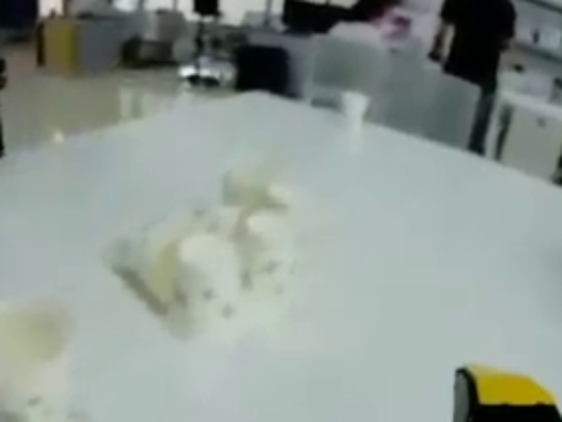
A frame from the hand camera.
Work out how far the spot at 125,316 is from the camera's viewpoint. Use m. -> 0.36
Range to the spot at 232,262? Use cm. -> 34
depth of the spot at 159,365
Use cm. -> 32
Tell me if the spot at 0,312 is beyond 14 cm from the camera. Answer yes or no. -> Yes
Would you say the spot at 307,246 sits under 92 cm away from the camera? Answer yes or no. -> Yes
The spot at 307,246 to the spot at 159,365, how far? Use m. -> 0.26
